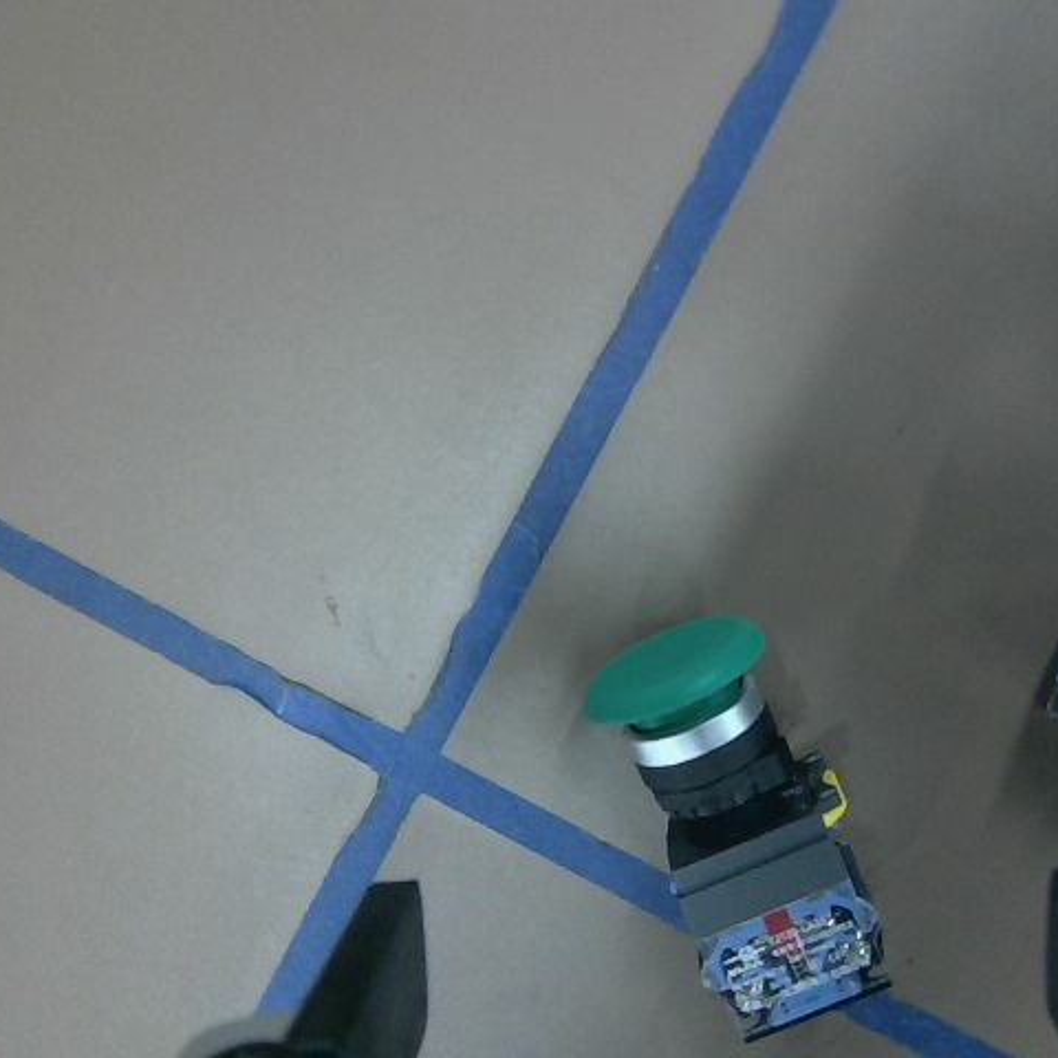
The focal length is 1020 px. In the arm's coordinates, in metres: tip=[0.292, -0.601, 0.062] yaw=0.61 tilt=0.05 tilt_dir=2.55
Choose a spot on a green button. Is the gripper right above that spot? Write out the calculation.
Green button: pixel (710, 728)
Where the gripper would land: (716, 815)
Gap right in the picture ~ -0.001 m
Gap up in the picture ~ 0.018 m
Picture right, in the arm's axes = (cos(yaw), sin(yaw)) = (cos(0.61), sin(0.61)) = (0.820, 0.573)
Picture up, in the arm's axes = (-sin(yaw), cos(yaw)) = (-0.573, 0.820)
Move = gap right * picture right + gap up * picture up = -0.001 * (0.820, 0.573) + 0.018 * (-0.573, 0.820) = (-0.011, 0.014) m
Target = tip + move = (0.292, -0.601) + (-0.011, 0.014) = (0.281, -0.587) m
Distance to move = sqrt((-0.011)**2 + 0.014**2) = 0.018 m
Lined up (within 0.02 m)? 0.018 < 0.02, so yes
